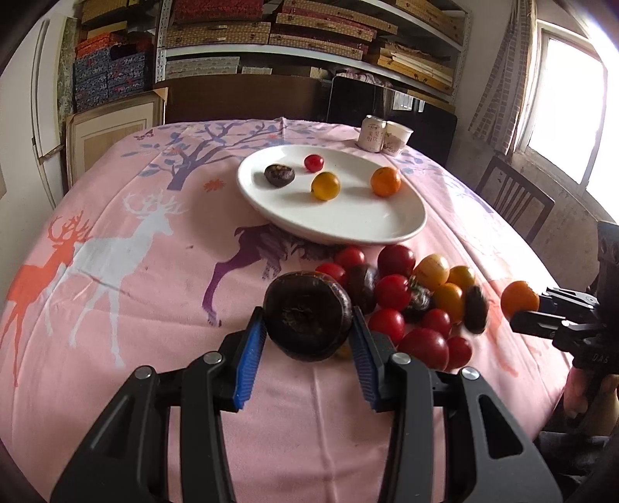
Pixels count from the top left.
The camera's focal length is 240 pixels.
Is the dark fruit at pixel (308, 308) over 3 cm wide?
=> Yep.
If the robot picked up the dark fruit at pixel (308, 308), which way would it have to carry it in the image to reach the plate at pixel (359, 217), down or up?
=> Up.
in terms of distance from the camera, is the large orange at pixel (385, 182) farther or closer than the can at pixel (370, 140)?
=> Closer.
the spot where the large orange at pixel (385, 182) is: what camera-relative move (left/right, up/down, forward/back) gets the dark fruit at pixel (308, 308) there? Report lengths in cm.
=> Right: 11.6 cm; up: 13.0 cm; forward: 22.0 cm.
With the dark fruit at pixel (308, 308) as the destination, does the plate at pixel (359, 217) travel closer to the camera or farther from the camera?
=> Closer.
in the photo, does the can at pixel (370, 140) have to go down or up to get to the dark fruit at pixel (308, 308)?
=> Down.
